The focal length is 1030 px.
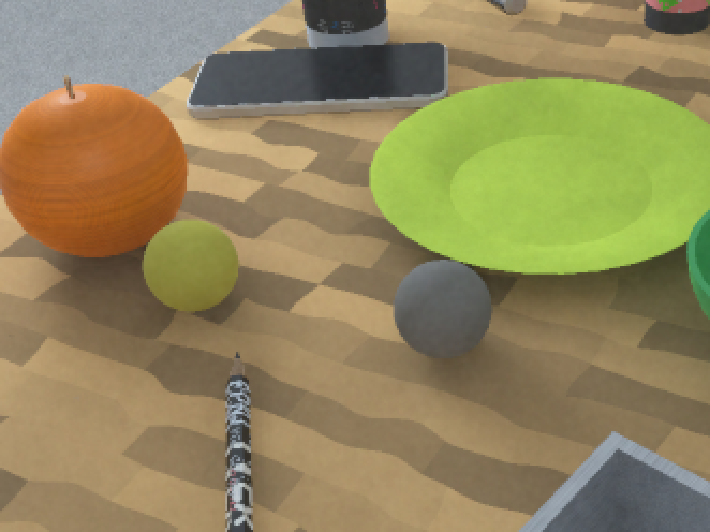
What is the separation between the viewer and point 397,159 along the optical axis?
0.521 m

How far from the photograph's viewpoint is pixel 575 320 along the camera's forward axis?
43.0 centimetres

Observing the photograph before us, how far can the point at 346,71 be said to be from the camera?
61.9 centimetres

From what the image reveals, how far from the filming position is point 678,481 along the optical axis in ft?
1.006

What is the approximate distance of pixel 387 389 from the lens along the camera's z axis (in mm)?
412

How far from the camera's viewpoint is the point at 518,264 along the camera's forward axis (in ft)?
1.439

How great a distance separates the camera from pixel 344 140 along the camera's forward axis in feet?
1.875

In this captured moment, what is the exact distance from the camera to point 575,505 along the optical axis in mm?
311

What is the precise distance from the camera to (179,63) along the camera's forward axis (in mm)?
2855
